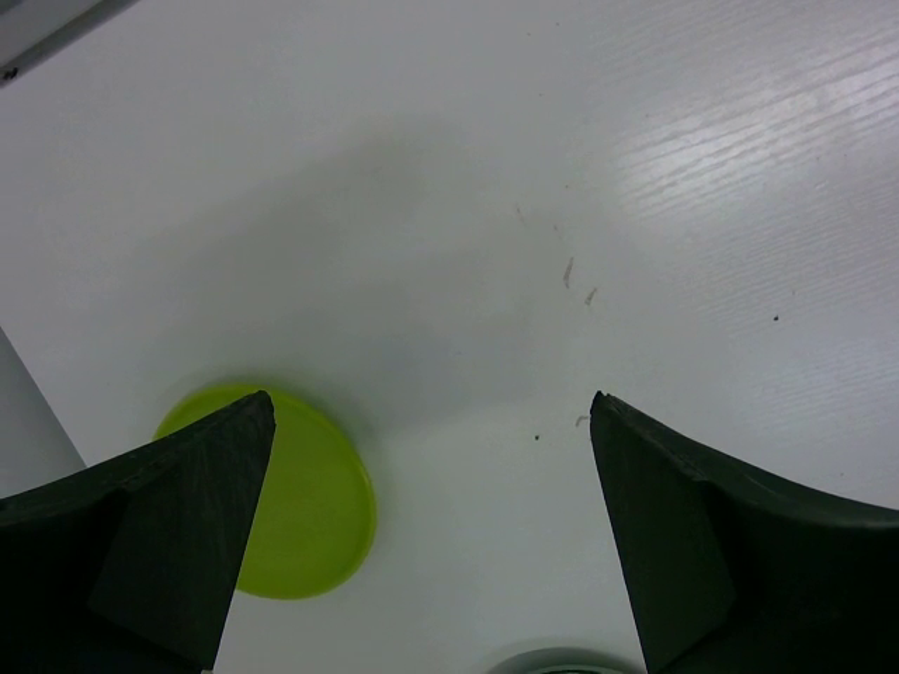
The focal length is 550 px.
the lime green plate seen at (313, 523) distance along gripper axis (mm): 54
hand lateral shift for the lime green plate (mm; count right as positive): -83
